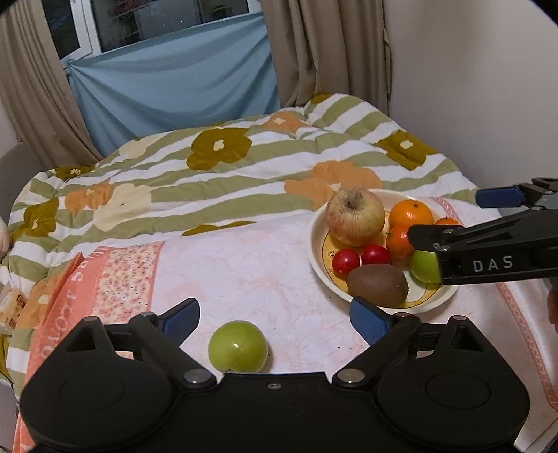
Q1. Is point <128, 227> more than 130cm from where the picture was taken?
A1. no

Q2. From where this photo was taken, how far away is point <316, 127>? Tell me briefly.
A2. That's 105.5cm.

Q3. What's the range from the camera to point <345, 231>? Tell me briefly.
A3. It's 28.7cm away.

